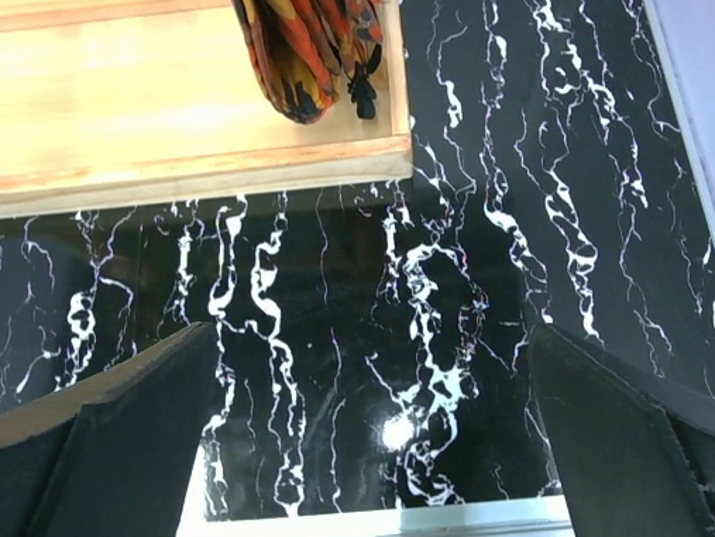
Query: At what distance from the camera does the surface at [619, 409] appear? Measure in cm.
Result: 9.4 cm
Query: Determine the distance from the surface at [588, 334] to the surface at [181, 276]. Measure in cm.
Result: 35.9 cm
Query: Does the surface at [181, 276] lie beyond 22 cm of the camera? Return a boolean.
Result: True
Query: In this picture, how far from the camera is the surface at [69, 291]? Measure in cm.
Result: 51.3 cm
